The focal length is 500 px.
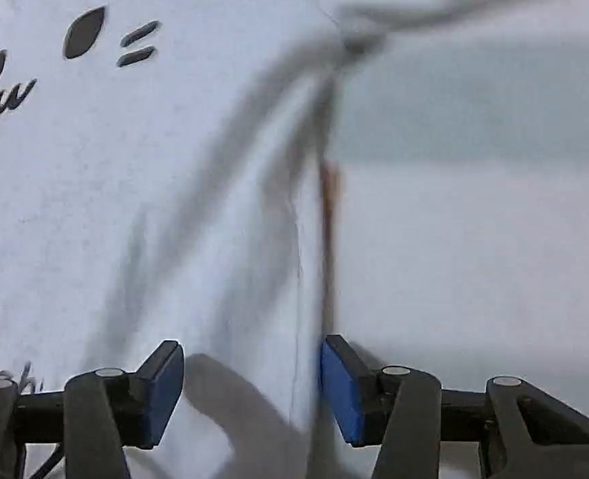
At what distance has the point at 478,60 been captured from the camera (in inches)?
7.33

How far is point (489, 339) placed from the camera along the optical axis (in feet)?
0.47

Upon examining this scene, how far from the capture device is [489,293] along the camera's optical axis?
0.15 meters

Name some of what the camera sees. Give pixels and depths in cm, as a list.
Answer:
- white shirt (133, 149): 23.2 cm

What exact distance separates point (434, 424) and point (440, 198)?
104 millimetres

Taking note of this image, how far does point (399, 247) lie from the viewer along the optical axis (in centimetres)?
16.7

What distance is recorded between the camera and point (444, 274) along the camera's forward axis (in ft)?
0.52

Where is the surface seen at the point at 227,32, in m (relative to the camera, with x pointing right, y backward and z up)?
(-0.033, -0.243, 0.107)

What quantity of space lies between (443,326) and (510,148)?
0.07 metres

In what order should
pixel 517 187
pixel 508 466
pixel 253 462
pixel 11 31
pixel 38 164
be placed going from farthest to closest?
pixel 11 31 → pixel 38 164 → pixel 517 187 → pixel 253 462 → pixel 508 466

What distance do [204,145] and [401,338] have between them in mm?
115

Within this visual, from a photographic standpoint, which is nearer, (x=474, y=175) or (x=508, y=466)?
(x=508, y=466)

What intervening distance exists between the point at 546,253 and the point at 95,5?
342 millimetres

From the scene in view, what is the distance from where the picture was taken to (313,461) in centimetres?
13.4

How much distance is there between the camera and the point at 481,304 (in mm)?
149

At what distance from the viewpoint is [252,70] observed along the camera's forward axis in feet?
0.72

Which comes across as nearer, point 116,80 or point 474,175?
point 474,175

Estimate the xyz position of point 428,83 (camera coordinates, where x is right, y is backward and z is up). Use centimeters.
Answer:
(5.5, -19.1, 6.2)
